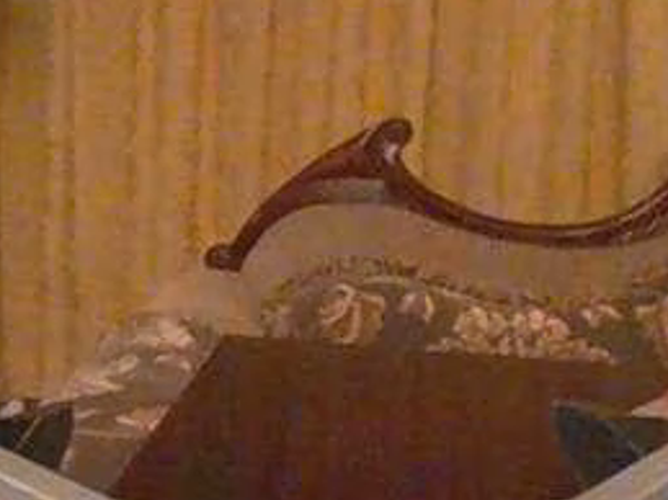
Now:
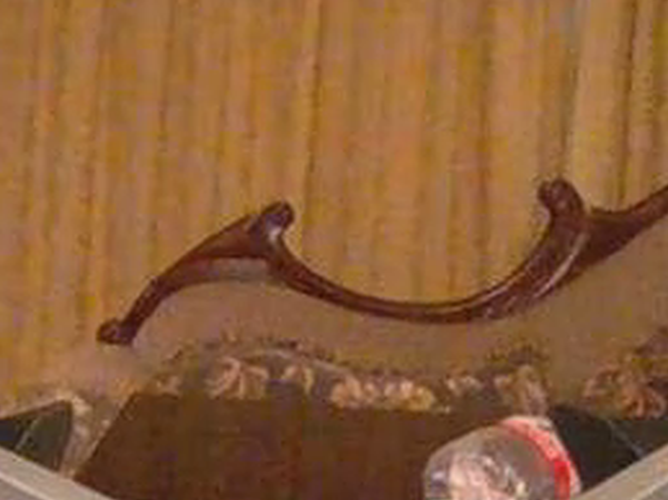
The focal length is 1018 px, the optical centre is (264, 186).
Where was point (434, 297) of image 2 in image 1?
[568, 219]
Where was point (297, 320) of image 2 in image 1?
[417, 245]
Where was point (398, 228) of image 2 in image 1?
[526, 142]
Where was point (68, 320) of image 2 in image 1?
[176, 245]
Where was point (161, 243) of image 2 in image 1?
[271, 163]
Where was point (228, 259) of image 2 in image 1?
[340, 179]
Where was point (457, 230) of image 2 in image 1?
[591, 144]
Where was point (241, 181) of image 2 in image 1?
[355, 95]
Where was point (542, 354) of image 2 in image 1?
out of view
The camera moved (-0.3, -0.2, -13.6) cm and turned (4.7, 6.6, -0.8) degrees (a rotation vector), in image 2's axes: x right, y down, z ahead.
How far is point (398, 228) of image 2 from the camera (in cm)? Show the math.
In image 1: (526, 142)
Lens distortion: small
Without the rotation = (526, 142) rotated by (-4.7, -6.6, 0.8) degrees = (404, 228)
Shift in x = 404 - 398 = 6 px, too small to triangulate
Depth ≈ 257.6 cm
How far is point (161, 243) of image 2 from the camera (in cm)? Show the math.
In image 1: (271, 163)
Lens distortion: small
Without the rotation = (271, 163) rotated by (-4.7, -6.6, 0.8) degrees = (153, 246)
Shift in x = 153 - 161 = -8 px, too small to triangulate
Depth ≈ 258.6 cm
